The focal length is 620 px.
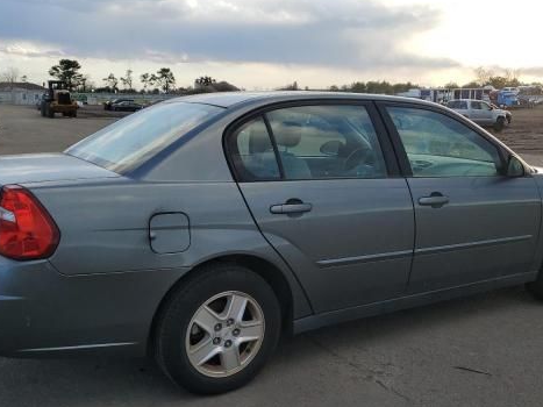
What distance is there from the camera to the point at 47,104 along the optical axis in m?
44.8

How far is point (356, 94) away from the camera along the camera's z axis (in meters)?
3.92

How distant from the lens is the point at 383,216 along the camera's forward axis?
3672 mm

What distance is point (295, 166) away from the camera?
3.51 meters

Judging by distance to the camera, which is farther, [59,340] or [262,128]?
[262,128]

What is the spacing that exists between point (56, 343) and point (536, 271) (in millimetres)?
3433

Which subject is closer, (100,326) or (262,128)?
(100,326)

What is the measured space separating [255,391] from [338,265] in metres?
0.84

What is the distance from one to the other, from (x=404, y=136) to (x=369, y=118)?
11.0 inches

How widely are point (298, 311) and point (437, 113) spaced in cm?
173

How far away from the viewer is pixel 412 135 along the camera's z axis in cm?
406

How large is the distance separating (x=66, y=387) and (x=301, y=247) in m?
1.48

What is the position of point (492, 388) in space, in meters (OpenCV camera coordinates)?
(1.21, 1.01, 3.33)

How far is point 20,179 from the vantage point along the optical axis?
119 inches

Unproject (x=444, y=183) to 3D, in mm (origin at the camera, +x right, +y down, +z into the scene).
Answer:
(1122, -131, 3996)

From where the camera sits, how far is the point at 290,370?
357cm

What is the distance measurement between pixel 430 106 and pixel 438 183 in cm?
57

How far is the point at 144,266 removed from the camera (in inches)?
116

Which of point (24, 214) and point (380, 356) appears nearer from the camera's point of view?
point (24, 214)

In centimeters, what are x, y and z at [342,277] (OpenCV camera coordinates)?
(41, 43, 357)

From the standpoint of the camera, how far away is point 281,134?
3545mm
